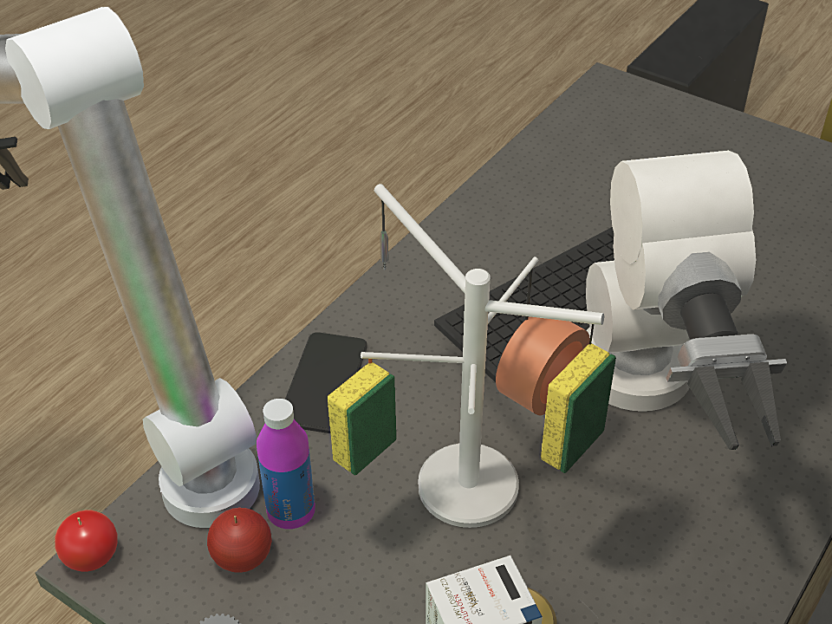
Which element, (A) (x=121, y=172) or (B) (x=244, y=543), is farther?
(B) (x=244, y=543)

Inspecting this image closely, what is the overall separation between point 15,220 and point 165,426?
1709mm

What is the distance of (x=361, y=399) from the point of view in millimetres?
1076

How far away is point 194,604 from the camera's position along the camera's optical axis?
1.180 metres

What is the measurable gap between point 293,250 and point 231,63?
2.746 feet

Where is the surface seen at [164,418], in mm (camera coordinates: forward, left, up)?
(1177, 259, -109)

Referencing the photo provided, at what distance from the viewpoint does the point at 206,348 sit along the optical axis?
2.388 meters

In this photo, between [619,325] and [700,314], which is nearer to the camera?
[700,314]

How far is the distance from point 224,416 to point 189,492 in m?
0.112

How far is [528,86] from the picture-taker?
3.108 m

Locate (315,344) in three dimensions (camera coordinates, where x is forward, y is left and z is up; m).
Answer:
(1.441, 0.126, -0.041)

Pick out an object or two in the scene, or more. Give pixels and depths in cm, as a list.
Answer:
- plug (384,248): 123.0 cm

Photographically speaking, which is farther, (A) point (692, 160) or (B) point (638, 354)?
(B) point (638, 354)

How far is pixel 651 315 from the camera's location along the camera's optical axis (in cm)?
128.6

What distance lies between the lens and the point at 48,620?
192.6cm

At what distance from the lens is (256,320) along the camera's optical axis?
8.037 feet

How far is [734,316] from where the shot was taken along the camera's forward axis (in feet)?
4.877

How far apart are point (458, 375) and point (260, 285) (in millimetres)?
1193
